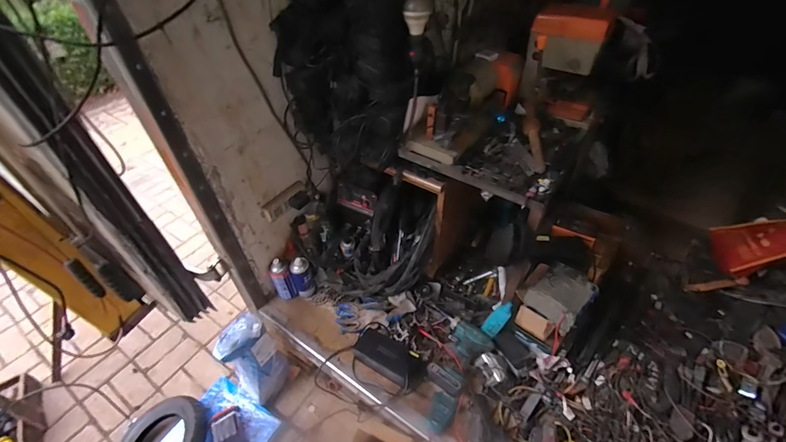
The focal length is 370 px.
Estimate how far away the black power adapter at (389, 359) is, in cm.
107.5
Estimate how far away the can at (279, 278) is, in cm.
122.8
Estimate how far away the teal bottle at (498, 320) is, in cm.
106.2
